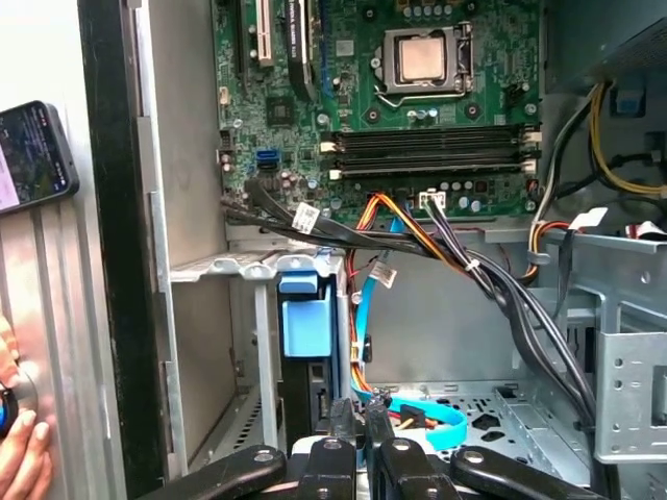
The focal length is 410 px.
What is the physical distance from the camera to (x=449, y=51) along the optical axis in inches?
11.91

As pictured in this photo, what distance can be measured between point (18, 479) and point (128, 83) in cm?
37.5

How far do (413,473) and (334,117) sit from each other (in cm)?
27.2

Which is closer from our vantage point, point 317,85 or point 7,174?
point 317,85

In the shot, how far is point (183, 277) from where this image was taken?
19.3 cm

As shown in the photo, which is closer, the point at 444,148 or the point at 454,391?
the point at 444,148

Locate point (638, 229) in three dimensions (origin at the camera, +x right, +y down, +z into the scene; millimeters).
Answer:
(193, -16, 258)

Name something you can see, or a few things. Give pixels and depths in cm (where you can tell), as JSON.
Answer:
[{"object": "phone", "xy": [32, 156], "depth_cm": 33.6}, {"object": "light blue data cable", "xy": [427, 413]}]

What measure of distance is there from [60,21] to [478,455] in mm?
425

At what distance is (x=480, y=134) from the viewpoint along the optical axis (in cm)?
30.7

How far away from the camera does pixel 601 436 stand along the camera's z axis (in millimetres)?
185

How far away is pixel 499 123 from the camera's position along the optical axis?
31.1 cm

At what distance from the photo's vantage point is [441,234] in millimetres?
274

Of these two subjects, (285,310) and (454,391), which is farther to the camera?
(454,391)

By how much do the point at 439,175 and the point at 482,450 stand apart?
0.236 m

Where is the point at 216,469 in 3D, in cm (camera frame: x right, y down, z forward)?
(-2.8, 5.2, 9.9)

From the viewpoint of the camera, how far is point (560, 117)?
31.7cm

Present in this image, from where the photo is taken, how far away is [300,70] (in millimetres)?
249
